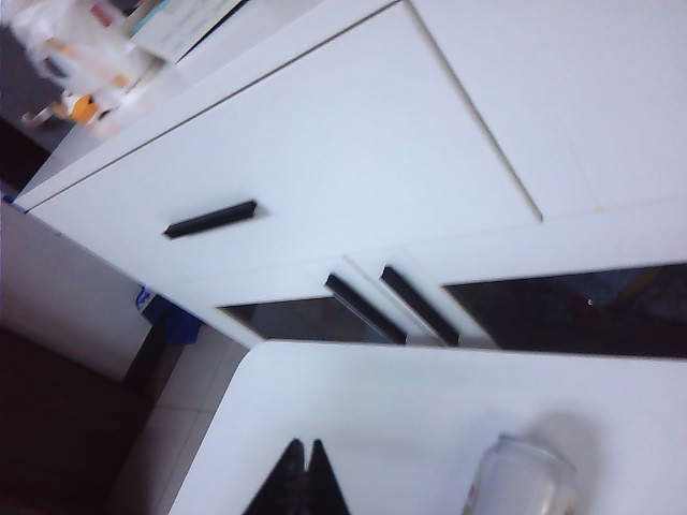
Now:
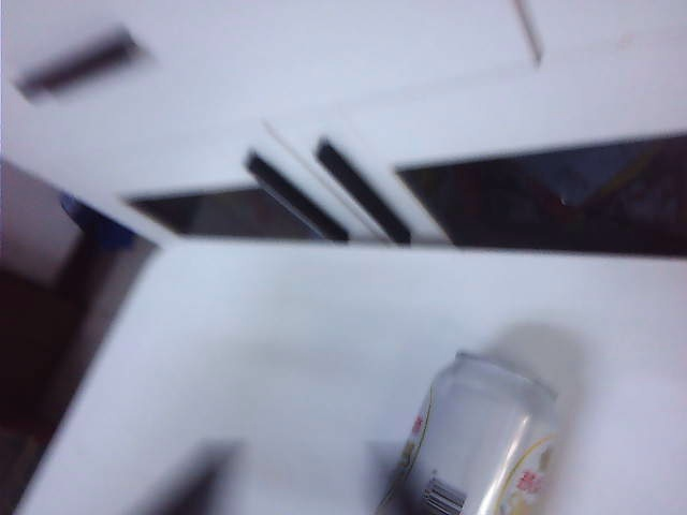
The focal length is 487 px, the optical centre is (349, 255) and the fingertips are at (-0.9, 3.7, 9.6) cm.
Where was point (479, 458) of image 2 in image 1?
[518, 514]
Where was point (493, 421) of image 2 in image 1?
[528, 487]
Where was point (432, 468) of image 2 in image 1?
out of view
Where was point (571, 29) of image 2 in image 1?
[560, 203]
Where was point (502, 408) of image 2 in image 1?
[535, 477]
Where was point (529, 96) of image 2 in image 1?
[539, 240]
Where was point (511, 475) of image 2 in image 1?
out of view
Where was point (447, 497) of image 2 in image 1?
out of view
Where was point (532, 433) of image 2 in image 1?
[557, 496]
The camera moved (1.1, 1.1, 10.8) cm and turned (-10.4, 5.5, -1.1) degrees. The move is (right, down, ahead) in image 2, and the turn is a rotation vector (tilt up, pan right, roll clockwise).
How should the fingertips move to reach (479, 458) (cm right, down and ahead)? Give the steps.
Match in image 1: (518, 514)
Lens distortion: small
With the camera's turn undone = (518, 514) rotated by (10.4, -5.5, 1.1) degrees = (453, 407)
Shift in y = 407 - 458 = -51 px
Pixels from centre = 407 - 255 = 152 px
Depth = (focal length * move down - pixels from centre * move ahead) / shift = (487 * 1.1 - 152 * 10.8) / (-51) = (535.7 - 1641.6) / (-51) = -1105.9 / (-51) = 21.7 cm
Right of the camera = (x - centre x) * depth / focal length = (479 - 349) * 21.7 / 487 = 5.8 cm
Down from the camera = (y - centre y) * depth / focal length = (458 - 255) * 21.7 / 487 = 9.0 cm
From the fingertips = (right, down, depth) - fingertips = (5.8, 9.0, 21.7) - (-0.9, 3.7, 9.6) = (6.7, 5.3, 12.1) cm
Would closing now pinch that exact spot? no
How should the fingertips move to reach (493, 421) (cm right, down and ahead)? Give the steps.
Match in image 1: (528, 487)
Lens distortion: small
With the camera's turn undone = (528, 487) rotated by (10.4, -5.5, 1.1) degrees = (464, 384)
Shift in y = 384 - 421 = -37 px
Pixels from centre = 384 - 255 = 129 px
Depth = (focal length * move down - pixels from centre * move ahead) / shift = (487 * 1.1 - 129 * 10.8) / (-37) = (535.7 - 1393.2) / (-37) = -857.5 / (-37) = 23.2 cm
Right of the camera = (x - centre x) * depth / focal length = (493 - 349) * 23.2 / 487 = 6.9 cm
Down from the camera = (y - centre y) * depth / focal length = (421 - 255) * 23.2 / 487 = 7.9 cm
From the fingertips = (right, down, depth) - fingertips = (6.9, 7.9, 23.2) - (-0.9, 3.7, 9.6) = (7.8, 4.2, 13.6) cm
Would closing now pinch that exact spot? no
